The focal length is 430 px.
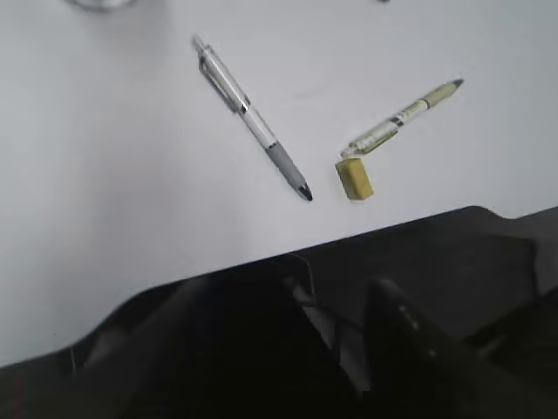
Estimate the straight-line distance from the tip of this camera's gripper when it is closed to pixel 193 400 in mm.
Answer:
33

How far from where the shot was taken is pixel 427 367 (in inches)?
3.00

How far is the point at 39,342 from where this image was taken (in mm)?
258

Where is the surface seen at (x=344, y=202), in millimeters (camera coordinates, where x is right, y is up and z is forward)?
(53, -8, 347)

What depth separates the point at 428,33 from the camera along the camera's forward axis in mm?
385

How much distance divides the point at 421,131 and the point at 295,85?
0.414ft

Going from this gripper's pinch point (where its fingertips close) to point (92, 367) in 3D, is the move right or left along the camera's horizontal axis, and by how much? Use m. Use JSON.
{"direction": "left", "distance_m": 0.035}

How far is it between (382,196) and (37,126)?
257 mm

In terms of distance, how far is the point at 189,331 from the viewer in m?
0.10

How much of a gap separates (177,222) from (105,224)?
45 mm

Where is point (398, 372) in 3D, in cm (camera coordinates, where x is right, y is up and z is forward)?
(2.6, -3.9, 9.4)

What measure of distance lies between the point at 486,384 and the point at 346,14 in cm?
33.3

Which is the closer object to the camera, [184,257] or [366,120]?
[184,257]

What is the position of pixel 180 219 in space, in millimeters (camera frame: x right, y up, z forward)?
(-67, -18, 293)

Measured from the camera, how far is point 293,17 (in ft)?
1.09

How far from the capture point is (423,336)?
0.09m

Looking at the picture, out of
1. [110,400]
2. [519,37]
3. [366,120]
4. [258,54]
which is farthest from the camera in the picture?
[519,37]

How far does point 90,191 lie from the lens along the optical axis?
27.1 centimetres

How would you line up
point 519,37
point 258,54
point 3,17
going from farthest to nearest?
point 519,37
point 258,54
point 3,17

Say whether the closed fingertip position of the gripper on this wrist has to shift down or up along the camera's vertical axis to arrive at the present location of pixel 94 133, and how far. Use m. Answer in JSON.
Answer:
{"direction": "up", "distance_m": 0.069}

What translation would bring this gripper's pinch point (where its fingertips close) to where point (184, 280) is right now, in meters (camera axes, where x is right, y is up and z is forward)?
(-0.067, -0.028, 0.174)

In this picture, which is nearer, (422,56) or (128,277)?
(128,277)

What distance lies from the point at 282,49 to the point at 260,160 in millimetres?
87

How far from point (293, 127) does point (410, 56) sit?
5.21 inches

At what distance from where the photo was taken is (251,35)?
0.32m

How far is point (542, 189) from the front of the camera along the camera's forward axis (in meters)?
0.44

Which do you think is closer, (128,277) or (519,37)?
(128,277)
